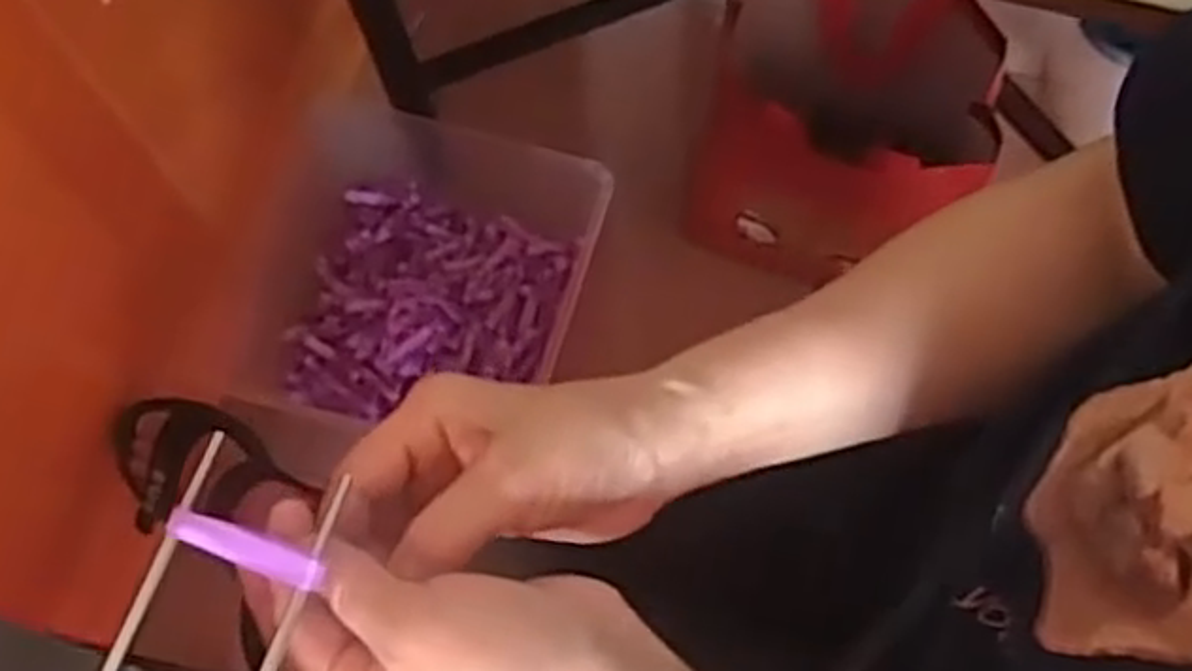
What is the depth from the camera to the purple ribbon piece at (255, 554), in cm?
40.2
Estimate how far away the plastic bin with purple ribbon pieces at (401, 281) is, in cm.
115.3
